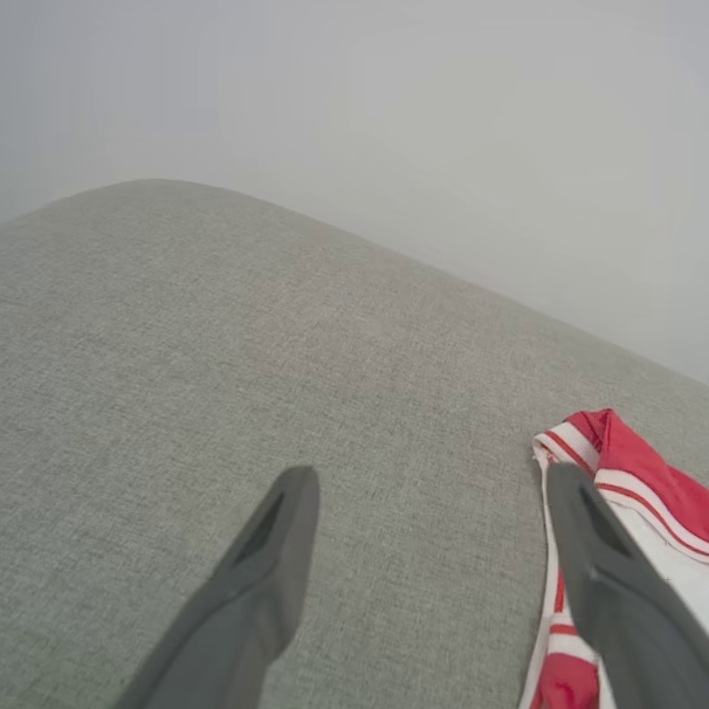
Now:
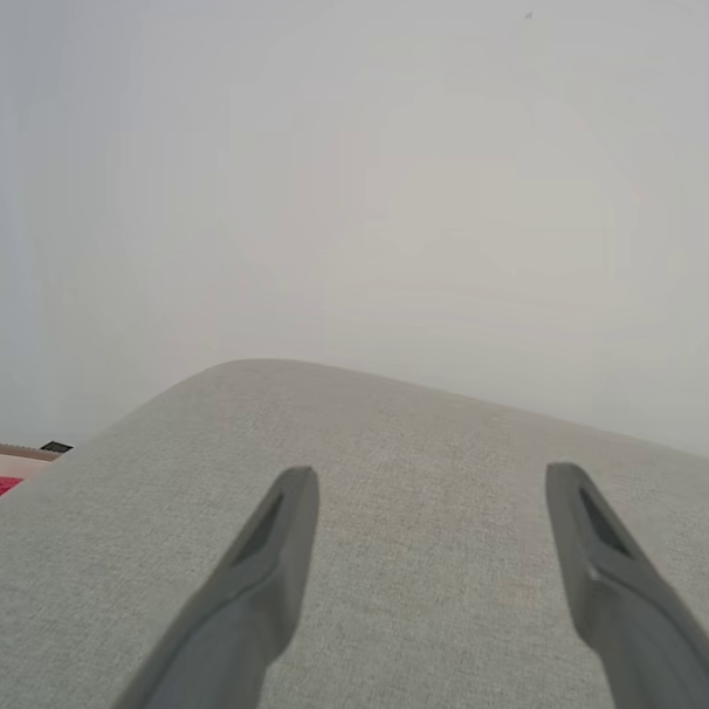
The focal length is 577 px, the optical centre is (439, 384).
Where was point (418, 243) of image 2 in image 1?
[396, 78]
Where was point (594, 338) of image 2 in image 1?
[577, 228]
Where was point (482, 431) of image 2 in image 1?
[443, 304]
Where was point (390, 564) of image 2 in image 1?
[314, 441]
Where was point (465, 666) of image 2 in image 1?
[391, 573]
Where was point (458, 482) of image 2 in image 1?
[408, 357]
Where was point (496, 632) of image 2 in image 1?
[434, 536]
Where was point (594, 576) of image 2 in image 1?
on the gripper
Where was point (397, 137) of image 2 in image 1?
out of view
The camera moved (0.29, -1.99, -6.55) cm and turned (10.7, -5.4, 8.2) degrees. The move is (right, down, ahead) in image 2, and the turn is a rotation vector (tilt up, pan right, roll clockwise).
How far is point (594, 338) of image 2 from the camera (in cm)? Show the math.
Match in image 1: (577, 228)
Lens distortion: small
Without the rotation = (577, 228) rotated by (-10.7, 5.4, -8.2) degrees = (614, 315)
Shift in y = 315 - 338 = -23 px
Pixels from centre = 315 - 384 = -69 px
Depth = (focal length · move down - pixels from centre · move ahead) / shift = (577 · (-1.99) - (-69) · (-6.55)) / (-23) = (-1148.23 - 451.95) / (-23) = -1600.18 / (-23) = 69.6 cm
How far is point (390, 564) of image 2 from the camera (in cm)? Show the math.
Match in image 1: (314, 441)
Lens distortion: small
Without the rotation = (314, 441) rotated by (-10.7, 5.4, -8.2) degrees = (384, 565)
Shift in x = 384 - 390 = -6 px, too small to triangulate
Depth by eye ≈ 31.0 cm
